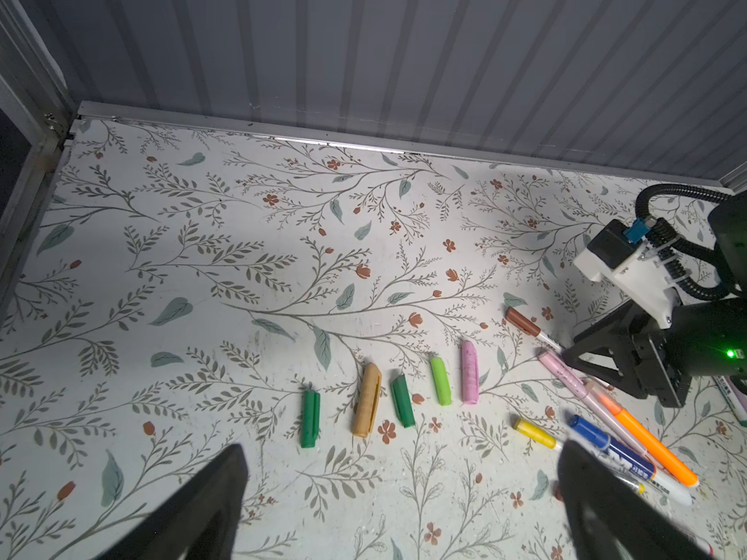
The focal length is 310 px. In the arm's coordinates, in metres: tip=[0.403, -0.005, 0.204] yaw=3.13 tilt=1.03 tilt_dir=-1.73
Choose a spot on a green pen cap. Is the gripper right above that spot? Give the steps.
Green pen cap: pixel (398, 386)
Spot straight below the gripper: (339, 476)
Gap right in the image ≈ 0.046 m
Gap up in the image ≈ 0.067 m
Image right, in the arm's axes = (cos(yaw), sin(yaw)) = (cos(3.13), sin(3.13)) = (-1.000, 0.012)
Image up, in the arm's axes = (-sin(yaw), cos(yaw)) = (-0.012, -1.000)
Move = gap right × image right + gap up × image up = 0.046 × (-1.000, 0.012) + 0.067 × (-0.012, -1.000) = (-0.047, -0.066) m
Target = tip + move = (0.403, -0.005) + (-0.047, -0.066) = (0.356, -0.071) m
Distance to move = √((-0.047)² + (-0.066)²) = 0.081 m
Lined up (within 0.02 m)? 0.081 ≥ 0.02, so no
